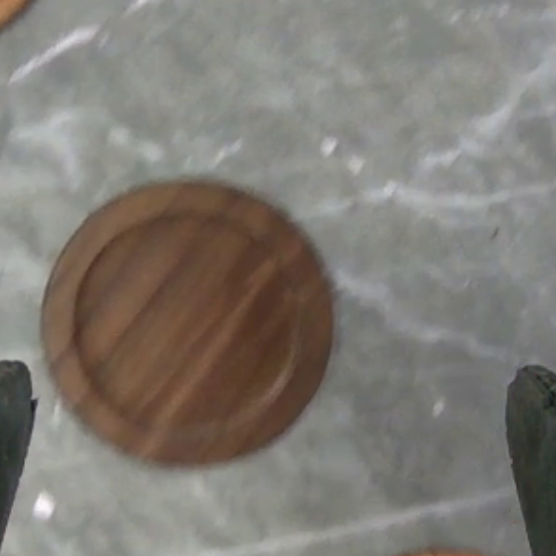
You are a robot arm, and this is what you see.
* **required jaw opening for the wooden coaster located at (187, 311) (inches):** 3.5
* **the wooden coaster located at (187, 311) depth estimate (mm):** 254
